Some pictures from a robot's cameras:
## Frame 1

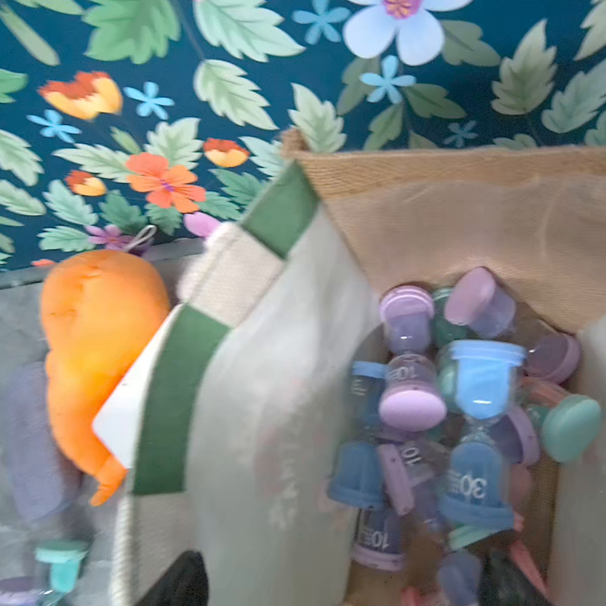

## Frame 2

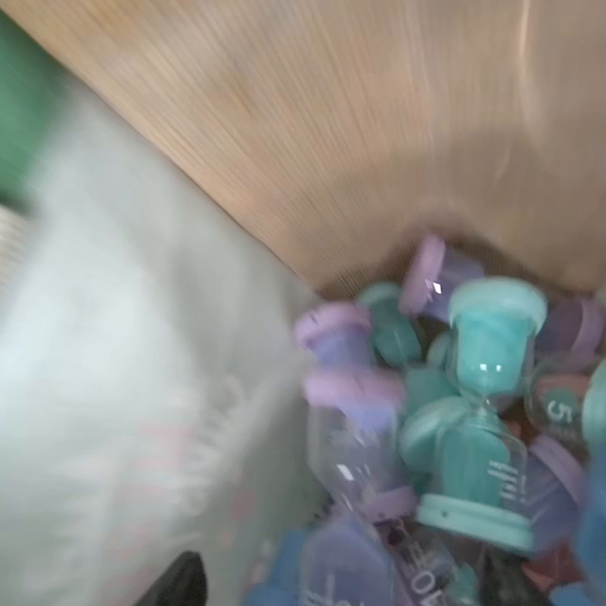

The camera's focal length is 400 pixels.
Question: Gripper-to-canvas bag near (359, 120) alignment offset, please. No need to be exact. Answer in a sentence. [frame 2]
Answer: To face the canvas bag near (359, 120) head-on, the hand should translate 1 centimeter to the right and 9 centimeters up.

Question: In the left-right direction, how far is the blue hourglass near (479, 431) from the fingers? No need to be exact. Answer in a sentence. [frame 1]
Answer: For the fingers to line up with the blue hourglass near (479, 431), the hand should shift 10 centimeters to the right.

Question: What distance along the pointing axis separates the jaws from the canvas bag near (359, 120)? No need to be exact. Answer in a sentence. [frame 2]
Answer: Ignoring sideways offset, the canvas bag near (359, 120) is ahead of the fingertips along the approach axis by 7 centimeters.

